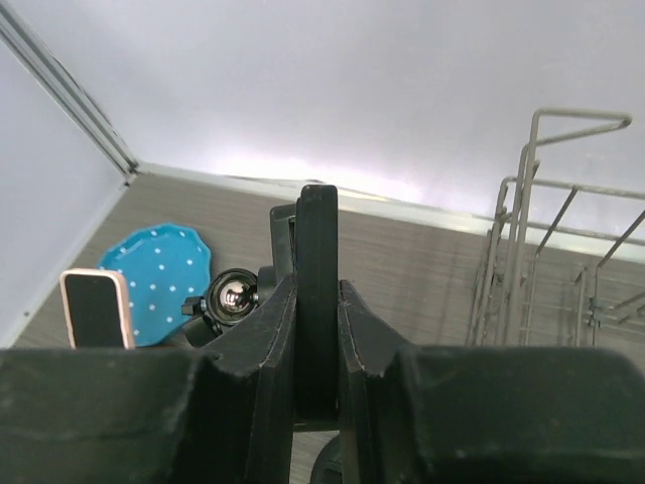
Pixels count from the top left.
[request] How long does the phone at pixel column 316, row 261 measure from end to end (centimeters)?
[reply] That's around 6.8 cm.
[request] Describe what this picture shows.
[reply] A dark gripper reaches over a grey-brown surface with a phone, a blue dotted plate, a dark object with a shiny round part and a wire rack, with pale walls behind.
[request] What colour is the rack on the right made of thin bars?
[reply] Whitish grey
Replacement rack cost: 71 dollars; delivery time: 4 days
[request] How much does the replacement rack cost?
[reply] The replacement rack costs 71 dollars.
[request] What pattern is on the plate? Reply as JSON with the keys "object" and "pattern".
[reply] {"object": "plate", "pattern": "white dots"}
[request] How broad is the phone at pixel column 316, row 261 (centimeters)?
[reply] roughly 1.1 cm
